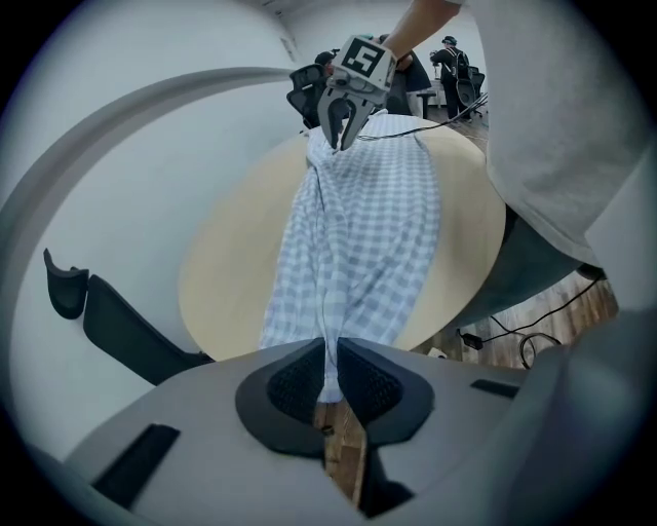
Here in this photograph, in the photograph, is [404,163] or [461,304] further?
[404,163]

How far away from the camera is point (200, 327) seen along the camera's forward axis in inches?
9.35

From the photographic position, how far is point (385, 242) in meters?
0.191

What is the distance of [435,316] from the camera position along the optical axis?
5.39 inches

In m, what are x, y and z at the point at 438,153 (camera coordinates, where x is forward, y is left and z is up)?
(0.258, -0.239, 0.240)

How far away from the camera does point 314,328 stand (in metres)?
0.147

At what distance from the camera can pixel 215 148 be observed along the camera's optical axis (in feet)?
2.662

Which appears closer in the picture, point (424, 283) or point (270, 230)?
point (424, 283)

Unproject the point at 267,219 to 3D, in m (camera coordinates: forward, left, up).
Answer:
(0.323, 0.138, 0.095)

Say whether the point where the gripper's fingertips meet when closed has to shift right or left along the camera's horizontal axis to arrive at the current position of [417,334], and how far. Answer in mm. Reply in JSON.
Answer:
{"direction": "right", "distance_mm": 80}

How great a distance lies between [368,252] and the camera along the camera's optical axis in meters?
0.193

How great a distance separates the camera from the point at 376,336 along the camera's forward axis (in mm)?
147

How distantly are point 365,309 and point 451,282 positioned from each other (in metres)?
0.101

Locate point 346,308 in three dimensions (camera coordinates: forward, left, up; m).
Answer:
(0.154, -0.017, -0.047)

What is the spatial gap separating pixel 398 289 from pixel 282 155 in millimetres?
666

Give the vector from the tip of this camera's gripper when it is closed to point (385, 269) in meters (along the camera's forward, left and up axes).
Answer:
(0.062, -0.056, 0.045)

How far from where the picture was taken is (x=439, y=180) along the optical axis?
21.8 cm

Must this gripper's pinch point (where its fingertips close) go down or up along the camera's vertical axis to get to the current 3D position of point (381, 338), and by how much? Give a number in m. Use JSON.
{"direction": "down", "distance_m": 0.023}

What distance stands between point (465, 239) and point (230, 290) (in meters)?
0.375

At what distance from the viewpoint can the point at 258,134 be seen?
1212mm

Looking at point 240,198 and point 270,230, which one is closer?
point 270,230

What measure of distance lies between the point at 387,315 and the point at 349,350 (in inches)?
2.88

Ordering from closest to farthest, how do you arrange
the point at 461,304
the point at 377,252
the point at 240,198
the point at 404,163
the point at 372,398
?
1. the point at 372,398
2. the point at 461,304
3. the point at 377,252
4. the point at 404,163
5. the point at 240,198

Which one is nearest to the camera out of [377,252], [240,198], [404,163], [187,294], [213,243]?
[377,252]

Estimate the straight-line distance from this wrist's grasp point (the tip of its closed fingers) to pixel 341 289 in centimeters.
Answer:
5.6

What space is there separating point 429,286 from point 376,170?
0.814ft

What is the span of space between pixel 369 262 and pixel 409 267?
0.047 metres
